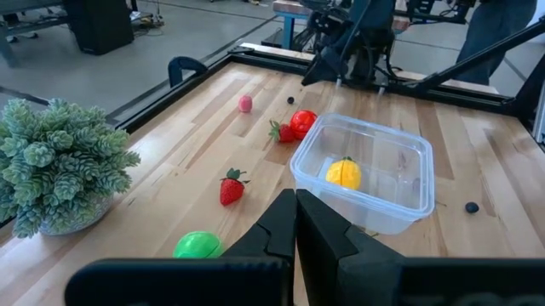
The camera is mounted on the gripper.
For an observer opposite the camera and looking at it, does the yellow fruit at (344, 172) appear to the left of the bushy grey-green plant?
yes

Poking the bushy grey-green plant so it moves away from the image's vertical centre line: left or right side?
right

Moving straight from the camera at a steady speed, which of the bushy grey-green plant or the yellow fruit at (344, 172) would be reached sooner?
the bushy grey-green plant

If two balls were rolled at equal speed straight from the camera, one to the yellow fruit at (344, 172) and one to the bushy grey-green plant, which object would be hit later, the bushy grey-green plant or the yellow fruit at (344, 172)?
the yellow fruit

